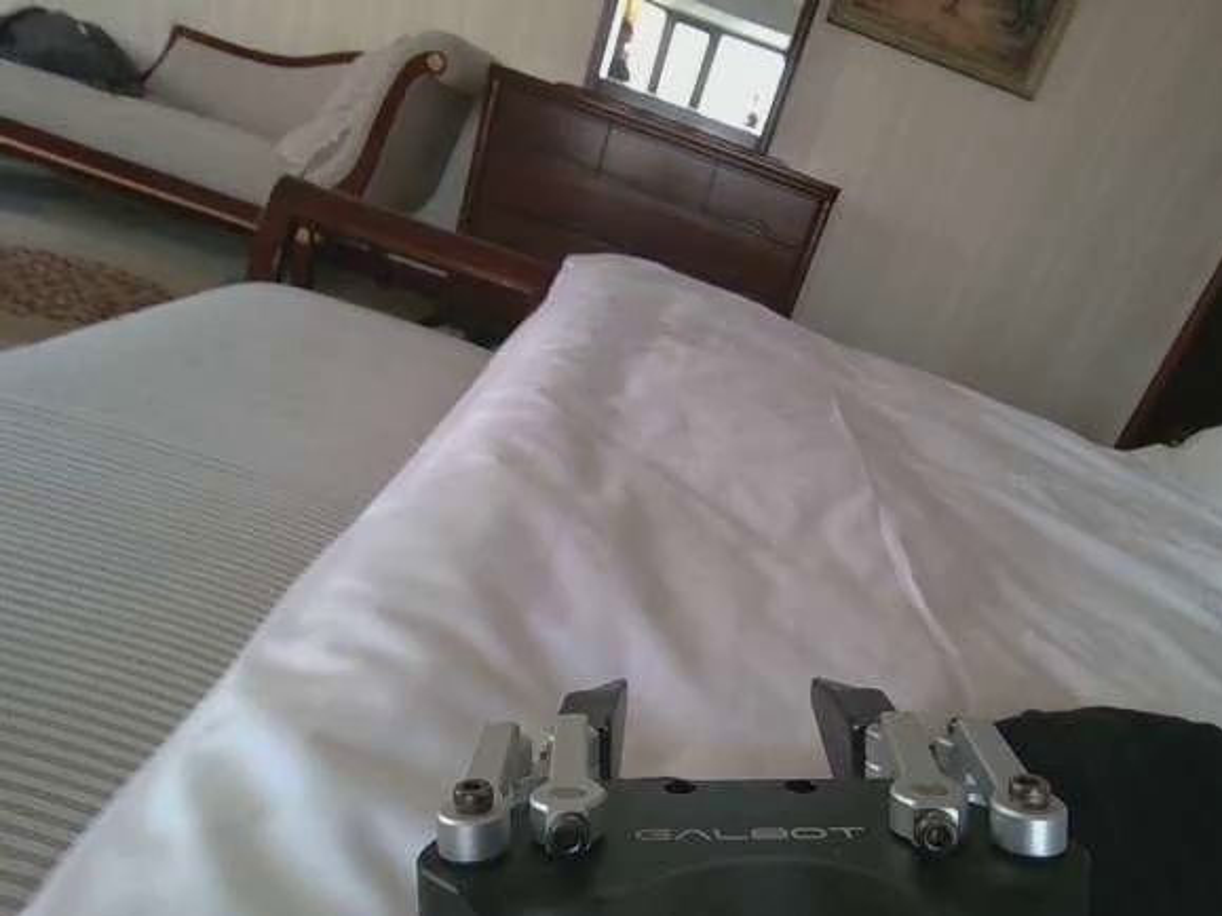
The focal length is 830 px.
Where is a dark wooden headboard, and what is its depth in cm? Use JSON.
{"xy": [579, 174], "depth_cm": 264.6}
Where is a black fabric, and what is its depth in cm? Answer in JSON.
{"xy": [1220, 853], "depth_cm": 34.1}
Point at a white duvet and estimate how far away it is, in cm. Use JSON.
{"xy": [710, 505], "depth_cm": 55.7}
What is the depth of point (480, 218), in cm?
269.1
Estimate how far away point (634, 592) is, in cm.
40.0
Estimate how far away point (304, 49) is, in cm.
293.4
